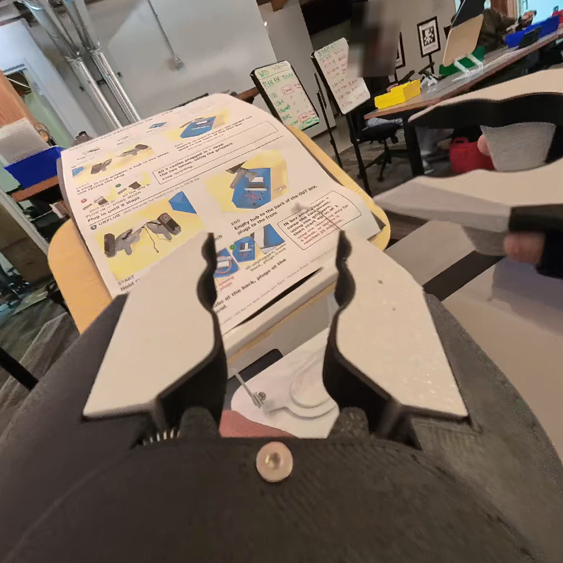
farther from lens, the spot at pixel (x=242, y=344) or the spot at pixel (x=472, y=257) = spot at pixel (x=472, y=257)
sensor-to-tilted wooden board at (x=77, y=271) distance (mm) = 301
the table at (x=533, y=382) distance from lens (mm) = 314
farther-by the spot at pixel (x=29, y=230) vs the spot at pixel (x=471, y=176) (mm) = 3036
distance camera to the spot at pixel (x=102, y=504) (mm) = 47
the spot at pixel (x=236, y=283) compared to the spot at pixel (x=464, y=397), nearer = spot at pixel (x=464, y=397)
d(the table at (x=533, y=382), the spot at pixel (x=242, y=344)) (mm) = 298
